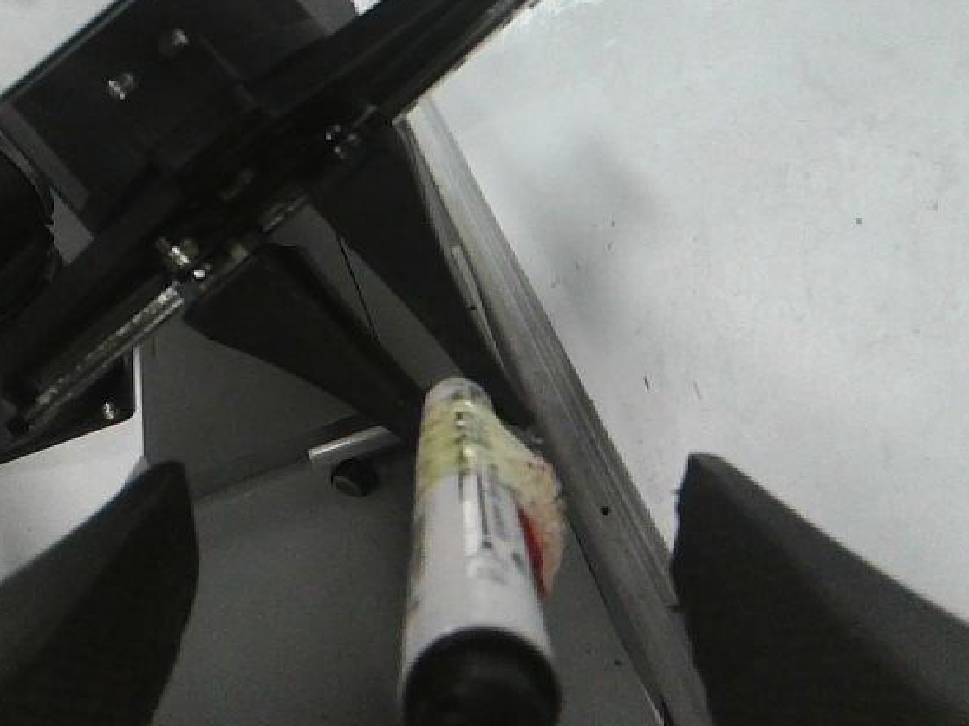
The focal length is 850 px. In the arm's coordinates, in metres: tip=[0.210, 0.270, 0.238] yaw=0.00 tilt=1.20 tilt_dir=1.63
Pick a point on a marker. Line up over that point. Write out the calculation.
Marker: at (479, 570)
Where the gripper would land: (446, 522)
Offset right in the picture ≈ 0.007 m
Offset up in the picture ≈ -0.022 m
Picture right, in the arm's axes = (cos(yaw), sin(yaw)) = (cos(0.00), sin(0.00)) = (1.000, 0.000)
Picture up, in the arm's axes = (-sin(yaw), cos(yaw)) = (0.000, 1.000)
Move = offset right × picture right + offset up × picture up = 0.007 × (1.000, 0.000) + (-0.022) × (0.000, 1.000) = (0.007, -0.022) m
New position = tip + move = (0.210, 0.270) + (0.007, -0.022) = (0.217, 0.248) m
Length of the move = √(0.007² + (-0.022)²) = 0.023 m
Lined up before moving (within 0.02 m)? 0.023 ≥ 0.02, so no
